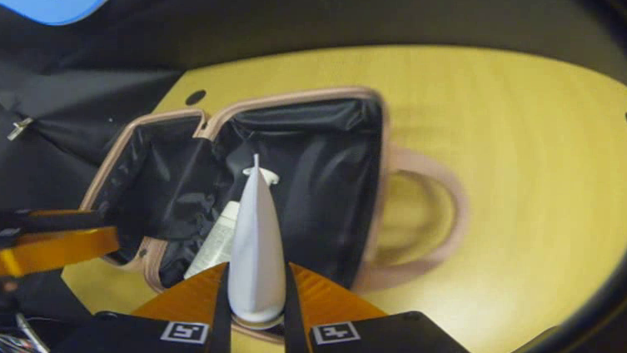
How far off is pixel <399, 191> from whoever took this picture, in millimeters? 258mm
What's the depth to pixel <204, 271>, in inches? 4.7in
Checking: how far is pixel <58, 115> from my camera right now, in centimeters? 34.8cm
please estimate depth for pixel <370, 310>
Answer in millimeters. 90mm
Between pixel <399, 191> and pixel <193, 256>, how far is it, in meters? 0.246m
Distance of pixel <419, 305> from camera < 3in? No
